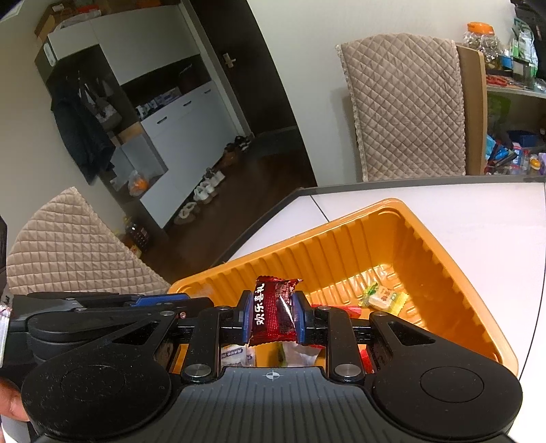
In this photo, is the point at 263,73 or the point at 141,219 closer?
the point at 141,219

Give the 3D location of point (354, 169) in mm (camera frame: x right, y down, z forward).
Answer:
(433, -346, 1272)

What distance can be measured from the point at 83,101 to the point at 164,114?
0.75 m

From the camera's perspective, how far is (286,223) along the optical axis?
1.283 ft

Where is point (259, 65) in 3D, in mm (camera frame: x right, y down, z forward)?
(-149, -1831, 2315)

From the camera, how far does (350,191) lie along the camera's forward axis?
0.39m

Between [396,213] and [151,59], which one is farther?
[151,59]

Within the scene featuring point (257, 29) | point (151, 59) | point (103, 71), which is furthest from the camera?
point (257, 29)

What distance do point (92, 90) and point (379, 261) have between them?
231.7cm

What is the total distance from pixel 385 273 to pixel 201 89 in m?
2.71

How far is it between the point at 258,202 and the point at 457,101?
1.49m

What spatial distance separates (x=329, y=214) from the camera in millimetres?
371

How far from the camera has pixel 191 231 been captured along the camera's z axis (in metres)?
1.95

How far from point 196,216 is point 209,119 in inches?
43.41

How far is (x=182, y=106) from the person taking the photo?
2.08 meters

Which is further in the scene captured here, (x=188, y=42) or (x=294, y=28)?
(x=188, y=42)

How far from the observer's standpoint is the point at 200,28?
81.96 inches

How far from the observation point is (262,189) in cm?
200.2

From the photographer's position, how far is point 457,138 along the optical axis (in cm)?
70.4

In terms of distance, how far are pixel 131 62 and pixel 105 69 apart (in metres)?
0.24

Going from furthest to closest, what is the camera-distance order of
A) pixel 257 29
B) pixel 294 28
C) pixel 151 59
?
pixel 257 29 > pixel 151 59 > pixel 294 28

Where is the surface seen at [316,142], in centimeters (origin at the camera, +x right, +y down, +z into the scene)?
(22.5, -47.5, 123.4)

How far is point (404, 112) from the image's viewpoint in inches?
29.29
